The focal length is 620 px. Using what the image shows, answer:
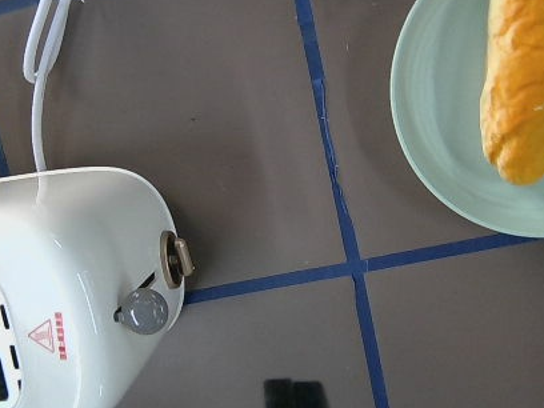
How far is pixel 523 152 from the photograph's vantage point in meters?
0.39

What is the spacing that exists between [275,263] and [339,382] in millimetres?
103

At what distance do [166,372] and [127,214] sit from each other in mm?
161

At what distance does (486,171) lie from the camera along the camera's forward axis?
0.43m

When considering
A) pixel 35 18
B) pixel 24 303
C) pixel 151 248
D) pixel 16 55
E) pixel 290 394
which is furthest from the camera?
pixel 16 55

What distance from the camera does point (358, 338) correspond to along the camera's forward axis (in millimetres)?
463

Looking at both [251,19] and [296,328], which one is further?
[296,328]

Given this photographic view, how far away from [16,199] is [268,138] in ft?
0.58

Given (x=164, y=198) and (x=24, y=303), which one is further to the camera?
(x=164, y=198)

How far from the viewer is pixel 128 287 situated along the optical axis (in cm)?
34.1

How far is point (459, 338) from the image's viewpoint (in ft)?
1.50

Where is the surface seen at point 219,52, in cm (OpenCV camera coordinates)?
(-3.7, -10.6, 43.3)

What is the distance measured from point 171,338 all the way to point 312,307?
0.365 feet

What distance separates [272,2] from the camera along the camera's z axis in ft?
1.39

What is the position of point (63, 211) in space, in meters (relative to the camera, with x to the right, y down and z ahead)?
(-0.112, 0.004, 0.328)

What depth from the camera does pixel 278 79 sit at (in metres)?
0.43

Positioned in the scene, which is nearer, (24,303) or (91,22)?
(24,303)

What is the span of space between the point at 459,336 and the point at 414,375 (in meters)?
0.04

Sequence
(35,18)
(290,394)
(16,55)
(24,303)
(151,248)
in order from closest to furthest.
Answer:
(290,394), (24,303), (151,248), (35,18), (16,55)

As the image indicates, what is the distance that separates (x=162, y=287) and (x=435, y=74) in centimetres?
22.8

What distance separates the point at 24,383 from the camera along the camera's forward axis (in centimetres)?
31.3

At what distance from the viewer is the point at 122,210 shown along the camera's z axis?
375 millimetres

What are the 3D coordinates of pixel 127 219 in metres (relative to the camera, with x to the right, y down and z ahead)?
(-0.088, 0.009, 0.375)
